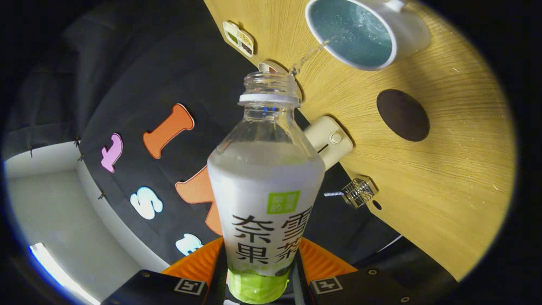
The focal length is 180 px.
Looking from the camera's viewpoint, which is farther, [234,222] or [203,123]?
[203,123]

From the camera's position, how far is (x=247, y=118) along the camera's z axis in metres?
0.09

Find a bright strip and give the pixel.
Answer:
(61, 274)

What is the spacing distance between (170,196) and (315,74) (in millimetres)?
867

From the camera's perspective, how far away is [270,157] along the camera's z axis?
0.239ft

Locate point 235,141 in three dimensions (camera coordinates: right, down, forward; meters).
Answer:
(-0.017, -0.006, 0.081)

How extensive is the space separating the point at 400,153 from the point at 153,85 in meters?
1.05

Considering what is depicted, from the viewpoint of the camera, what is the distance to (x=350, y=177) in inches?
25.42

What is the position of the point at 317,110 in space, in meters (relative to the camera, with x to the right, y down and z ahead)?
(0.132, -0.139, 0.480)

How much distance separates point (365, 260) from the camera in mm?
699

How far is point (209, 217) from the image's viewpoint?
0.76m

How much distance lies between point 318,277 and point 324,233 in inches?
31.60

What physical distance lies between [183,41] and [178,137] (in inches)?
24.72

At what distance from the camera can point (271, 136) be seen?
8.0 centimetres

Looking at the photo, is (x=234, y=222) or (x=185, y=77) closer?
(x=234, y=222)

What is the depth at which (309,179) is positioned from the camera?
0.07m

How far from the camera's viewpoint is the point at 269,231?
7.7 cm

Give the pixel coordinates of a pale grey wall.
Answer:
(50, 201)

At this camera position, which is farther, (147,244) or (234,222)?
(147,244)
